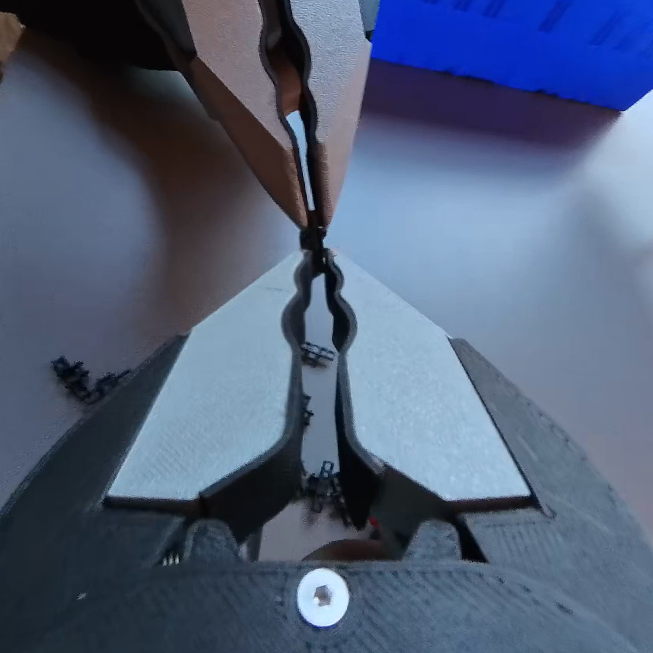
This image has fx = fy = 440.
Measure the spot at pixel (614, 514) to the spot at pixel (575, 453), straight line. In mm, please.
10 mm
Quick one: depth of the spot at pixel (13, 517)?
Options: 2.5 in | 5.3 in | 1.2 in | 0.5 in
2.5 in
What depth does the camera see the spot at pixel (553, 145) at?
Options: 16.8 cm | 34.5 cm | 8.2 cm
34.5 cm
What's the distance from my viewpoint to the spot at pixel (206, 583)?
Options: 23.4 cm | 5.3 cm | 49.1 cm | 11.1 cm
5.3 cm
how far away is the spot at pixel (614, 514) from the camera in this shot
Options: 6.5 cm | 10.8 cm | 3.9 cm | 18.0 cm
6.5 cm
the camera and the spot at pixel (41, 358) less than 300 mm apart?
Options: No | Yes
Yes
